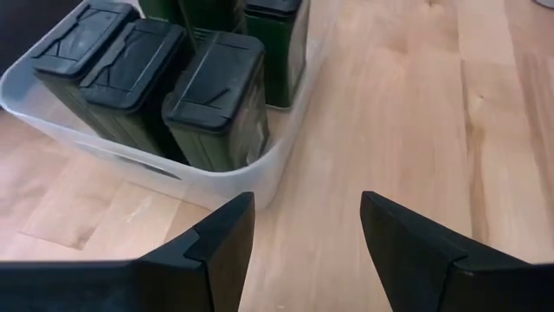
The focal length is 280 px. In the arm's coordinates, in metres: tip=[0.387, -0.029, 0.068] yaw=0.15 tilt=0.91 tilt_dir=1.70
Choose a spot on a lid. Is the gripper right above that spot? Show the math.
Lid: at (202, 102)
Spot straight below the gripper: (293, 252)
Offset right in the picture ~ -0.043 m
Offset up in the picture ~ 0.040 m
Picture right, in the arm's axes = (cos(yaw), sin(yaw)) = (cos(0.15), sin(0.15)) = (0.989, 0.149)
Picture up, in the arm's axes = (-sin(yaw), cos(yaw)) = (-0.149, 0.989)
Move = offset right * picture right + offset up * picture up = -0.043 * (0.989, 0.149) + 0.040 * (-0.149, 0.989) = (-0.048, 0.033) m
Target = tip + move = (0.387, -0.029) + (-0.048, 0.033) = (0.339, 0.004) m
Length of the move = sqrt((-0.048)**2 + 0.033**2) = 0.058 m
Lined up (within 0.02 m)? 0.058 >= 0.02, so no
